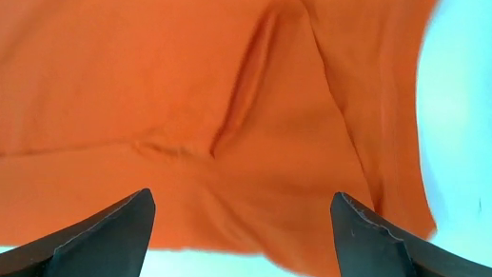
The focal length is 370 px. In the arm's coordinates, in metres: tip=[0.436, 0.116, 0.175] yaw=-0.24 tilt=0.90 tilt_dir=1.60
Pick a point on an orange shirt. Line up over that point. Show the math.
Orange shirt: pixel (224, 69)
Where the gripper would land: (312, 175)
Offset right in the picture ≈ -0.074 m
Offset up in the picture ≈ 0.087 m
Picture right, in the arm's axes = (cos(yaw), sin(yaw)) = (cos(-0.24), sin(-0.24)) = (0.971, -0.238)
Picture up, in the arm's axes = (-sin(yaw), cos(yaw)) = (0.238, 0.971)
Move = offset right × picture right + offset up × picture up = -0.074 × (0.971, -0.238) + 0.087 × (0.238, 0.971) = (-0.051, 0.102) m
New position = tip + move = (0.436, 0.116) + (-0.051, 0.102) = (0.385, 0.218) m
Length of the move = √((-0.051)² + 0.102²) = 0.114 m
Lined up before moving (within 0.02 m)? 0.114 ≥ 0.02, so no
